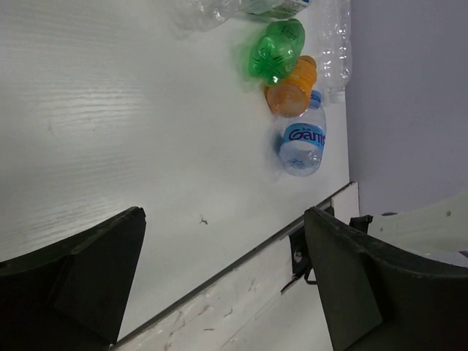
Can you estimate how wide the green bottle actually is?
5.5 centimetres.
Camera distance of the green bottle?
34.6 centimetres.
